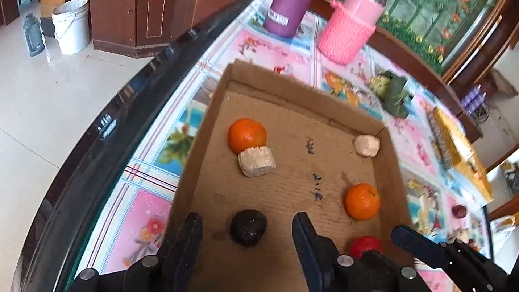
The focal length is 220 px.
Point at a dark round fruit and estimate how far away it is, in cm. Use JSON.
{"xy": [249, 223], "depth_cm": 14.4}
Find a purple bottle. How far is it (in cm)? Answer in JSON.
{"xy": [290, 17], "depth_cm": 32.2}
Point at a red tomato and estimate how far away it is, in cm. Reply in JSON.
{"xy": [366, 243], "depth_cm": 15.5}
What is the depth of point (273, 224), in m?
0.17
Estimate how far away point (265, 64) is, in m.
0.29
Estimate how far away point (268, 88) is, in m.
0.23
